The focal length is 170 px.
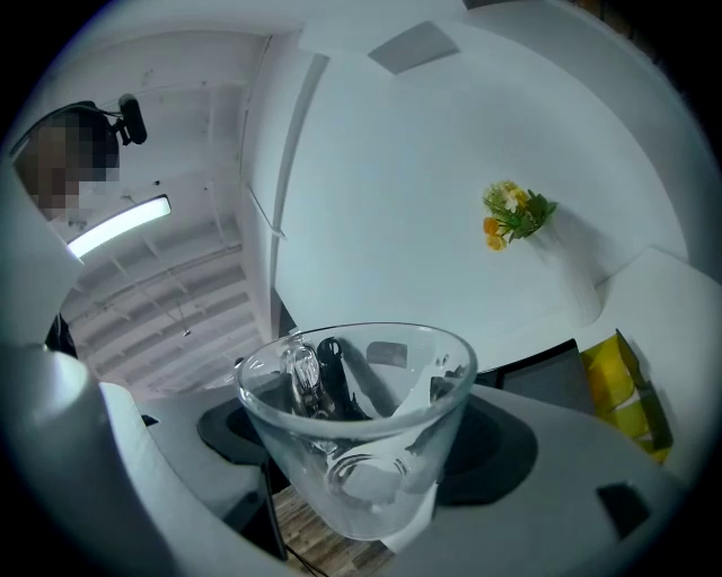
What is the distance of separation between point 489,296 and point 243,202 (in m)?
2.338

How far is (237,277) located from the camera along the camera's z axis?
3117mm

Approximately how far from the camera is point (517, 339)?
1.280 ft

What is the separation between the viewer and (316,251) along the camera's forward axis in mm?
1006

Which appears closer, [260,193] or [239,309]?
[260,193]

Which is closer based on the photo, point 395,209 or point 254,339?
point 395,209

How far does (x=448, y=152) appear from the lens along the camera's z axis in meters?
0.349

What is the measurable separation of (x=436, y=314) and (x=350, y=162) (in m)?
0.674

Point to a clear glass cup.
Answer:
(359, 434)

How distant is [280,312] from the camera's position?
2.828m

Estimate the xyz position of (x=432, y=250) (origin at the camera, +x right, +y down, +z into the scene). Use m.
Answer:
(0.219, -0.128, 0.510)

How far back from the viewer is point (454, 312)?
534 millimetres

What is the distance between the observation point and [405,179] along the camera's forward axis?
0.470 meters

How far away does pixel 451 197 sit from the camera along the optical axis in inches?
15.80

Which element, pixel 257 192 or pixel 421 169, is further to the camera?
pixel 257 192

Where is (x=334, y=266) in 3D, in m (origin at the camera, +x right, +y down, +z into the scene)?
(-0.160, -0.136, 0.931)

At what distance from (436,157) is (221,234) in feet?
9.813

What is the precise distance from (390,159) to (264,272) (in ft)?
6.381
